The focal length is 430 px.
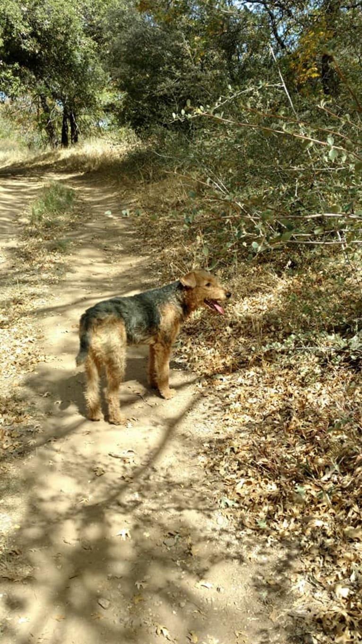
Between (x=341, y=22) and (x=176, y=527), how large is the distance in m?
8.55

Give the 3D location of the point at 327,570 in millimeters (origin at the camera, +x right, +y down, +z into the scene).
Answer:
(1023, 1729, 3004)

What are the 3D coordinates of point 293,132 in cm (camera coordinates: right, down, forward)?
(76, -128, 291)

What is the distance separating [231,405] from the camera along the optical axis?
15.7 feet

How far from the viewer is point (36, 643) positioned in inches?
103

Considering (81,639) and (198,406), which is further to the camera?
(198,406)

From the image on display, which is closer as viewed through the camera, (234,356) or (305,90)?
(234,356)

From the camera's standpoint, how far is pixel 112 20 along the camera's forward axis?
16.5 meters

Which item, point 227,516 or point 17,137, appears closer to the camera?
point 227,516

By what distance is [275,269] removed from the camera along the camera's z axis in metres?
7.12

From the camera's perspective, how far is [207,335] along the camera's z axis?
6.07 metres

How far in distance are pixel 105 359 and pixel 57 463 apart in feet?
3.48

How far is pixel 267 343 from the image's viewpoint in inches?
213

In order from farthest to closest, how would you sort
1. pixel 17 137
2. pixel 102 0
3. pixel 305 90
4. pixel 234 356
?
pixel 17 137 > pixel 102 0 > pixel 305 90 > pixel 234 356

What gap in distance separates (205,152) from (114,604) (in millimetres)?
8118

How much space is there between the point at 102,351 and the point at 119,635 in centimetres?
229

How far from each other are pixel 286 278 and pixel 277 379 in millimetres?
2337

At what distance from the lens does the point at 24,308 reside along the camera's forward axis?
7.08 metres

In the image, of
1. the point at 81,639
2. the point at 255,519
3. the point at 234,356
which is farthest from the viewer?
the point at 234,356

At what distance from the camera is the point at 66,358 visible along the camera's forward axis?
19.0ft

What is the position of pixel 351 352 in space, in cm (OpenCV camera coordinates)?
(178, 32, 450)

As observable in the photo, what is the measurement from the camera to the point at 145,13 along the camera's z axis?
584 inches

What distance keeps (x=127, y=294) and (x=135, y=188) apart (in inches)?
304
